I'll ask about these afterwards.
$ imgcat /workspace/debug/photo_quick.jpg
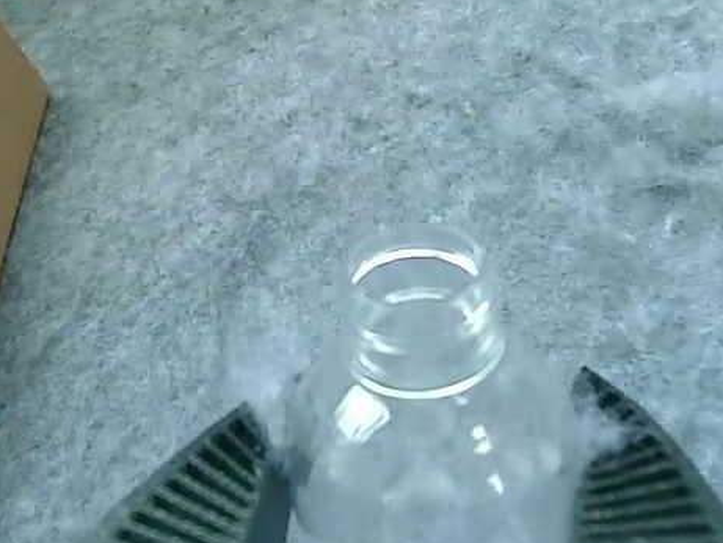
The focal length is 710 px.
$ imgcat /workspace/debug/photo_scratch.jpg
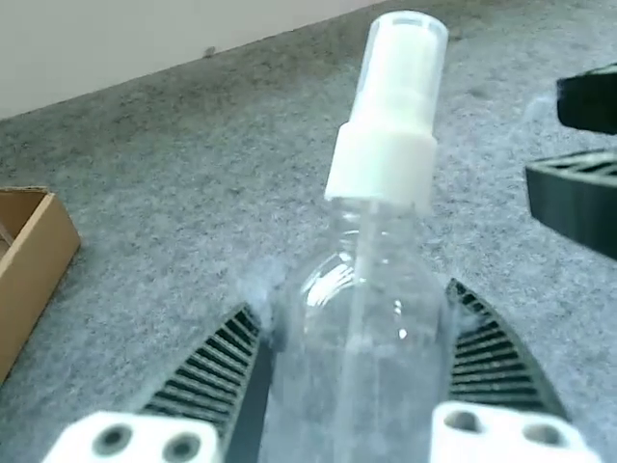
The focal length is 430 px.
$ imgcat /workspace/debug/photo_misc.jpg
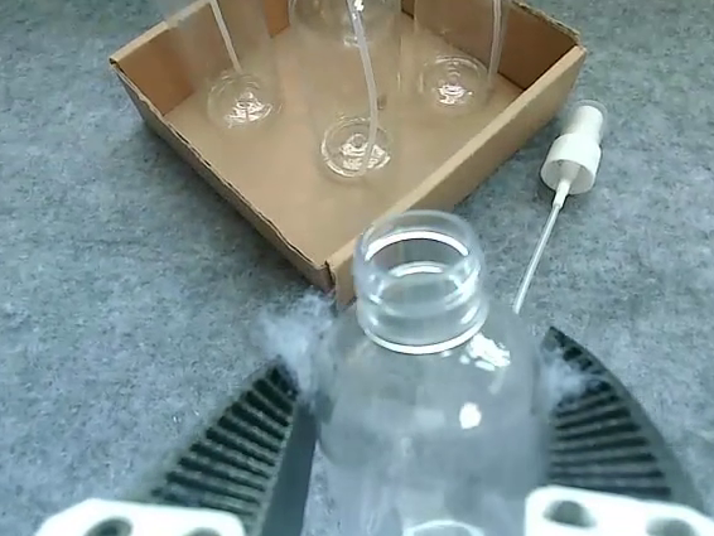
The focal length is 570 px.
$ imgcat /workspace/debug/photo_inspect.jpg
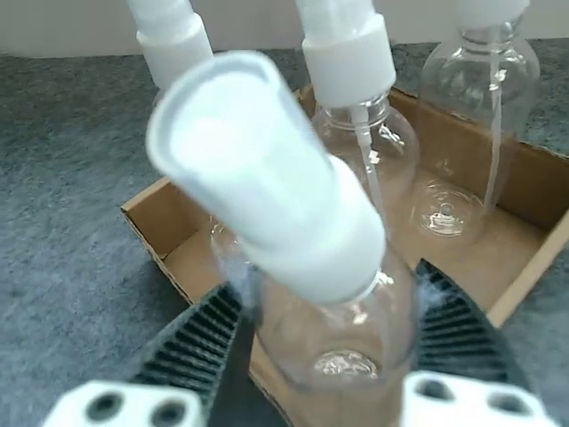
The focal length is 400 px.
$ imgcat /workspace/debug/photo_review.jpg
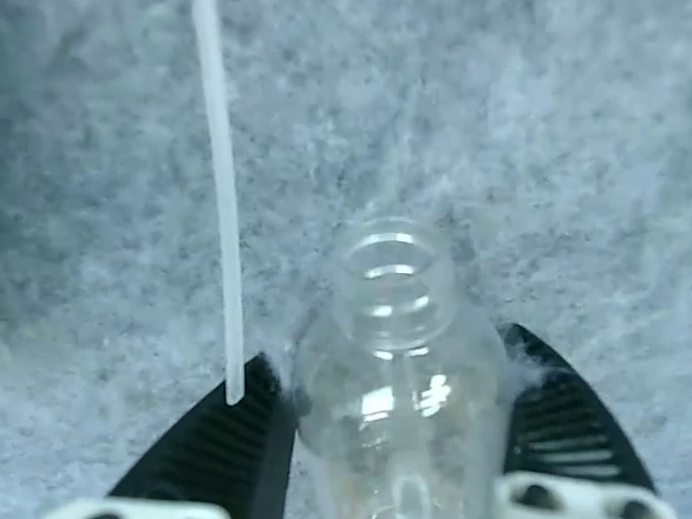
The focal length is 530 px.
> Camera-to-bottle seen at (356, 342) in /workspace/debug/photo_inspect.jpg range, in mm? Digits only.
95
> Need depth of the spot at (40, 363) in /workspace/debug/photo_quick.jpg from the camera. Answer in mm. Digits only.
216
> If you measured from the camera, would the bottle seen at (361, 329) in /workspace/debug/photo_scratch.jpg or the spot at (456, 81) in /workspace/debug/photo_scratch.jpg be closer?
bottle seen at (361, 329) in /workspace/debug/photo_scratch.jpg
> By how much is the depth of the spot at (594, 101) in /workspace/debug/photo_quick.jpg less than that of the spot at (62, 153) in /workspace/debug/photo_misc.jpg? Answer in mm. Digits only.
71
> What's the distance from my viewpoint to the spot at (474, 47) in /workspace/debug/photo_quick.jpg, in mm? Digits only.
237
